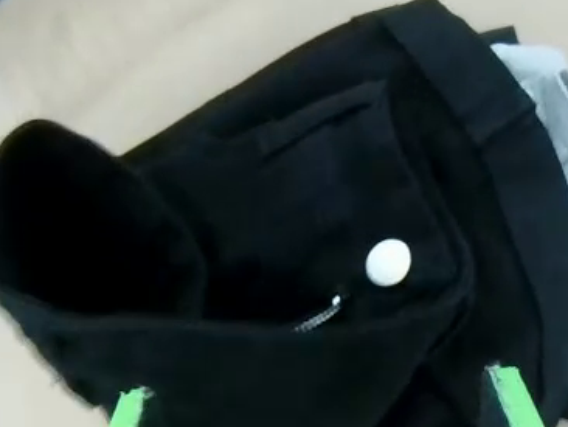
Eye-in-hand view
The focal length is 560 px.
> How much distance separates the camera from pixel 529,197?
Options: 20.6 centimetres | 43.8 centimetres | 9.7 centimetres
20.6 centimetres
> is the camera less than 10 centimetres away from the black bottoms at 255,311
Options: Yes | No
No
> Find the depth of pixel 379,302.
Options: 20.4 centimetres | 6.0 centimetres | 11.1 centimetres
20.4 centimetres
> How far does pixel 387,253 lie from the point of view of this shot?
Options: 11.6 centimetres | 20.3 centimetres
20.3 centimetres
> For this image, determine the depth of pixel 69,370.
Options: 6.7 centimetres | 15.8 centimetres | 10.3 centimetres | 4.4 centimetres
15.8 centimetres
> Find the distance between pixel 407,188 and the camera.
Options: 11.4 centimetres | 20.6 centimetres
20.6 centimetres
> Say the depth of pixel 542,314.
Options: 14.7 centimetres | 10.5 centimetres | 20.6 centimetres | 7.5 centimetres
20.6 centimetres
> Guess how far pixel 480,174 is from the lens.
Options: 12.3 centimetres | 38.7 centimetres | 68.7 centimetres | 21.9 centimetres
21.9 centimetres
